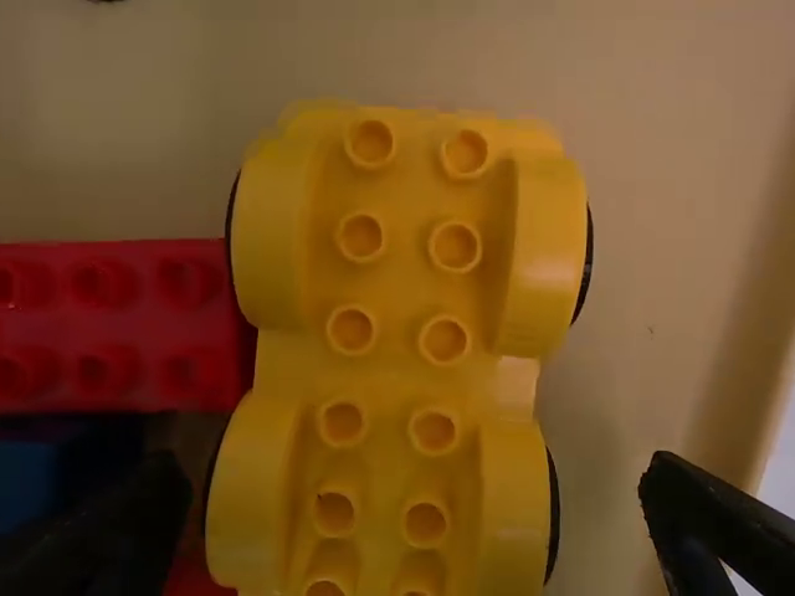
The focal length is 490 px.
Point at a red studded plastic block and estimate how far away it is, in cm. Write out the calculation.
Position in the image: (113, 327)
Endpoints: (127, 241), (128, 410)
Span in pixels = sqrt((128 - 127)^2 + (410 - 241)^2) = 169 px
True span: about 3.1 cm
Distance from the camera = focal length * true span / span in pixels = 490 * 3.1 / 169 = 9.0 cm
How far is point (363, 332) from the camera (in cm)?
8.3
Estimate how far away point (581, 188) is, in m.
0.08
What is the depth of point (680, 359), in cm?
10.2
